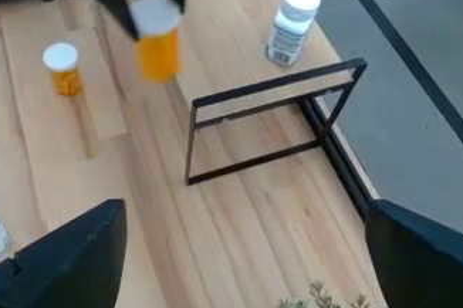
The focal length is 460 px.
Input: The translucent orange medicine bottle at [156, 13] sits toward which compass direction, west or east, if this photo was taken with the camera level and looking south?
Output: east
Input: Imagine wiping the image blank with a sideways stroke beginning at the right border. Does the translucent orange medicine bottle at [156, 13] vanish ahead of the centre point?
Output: no
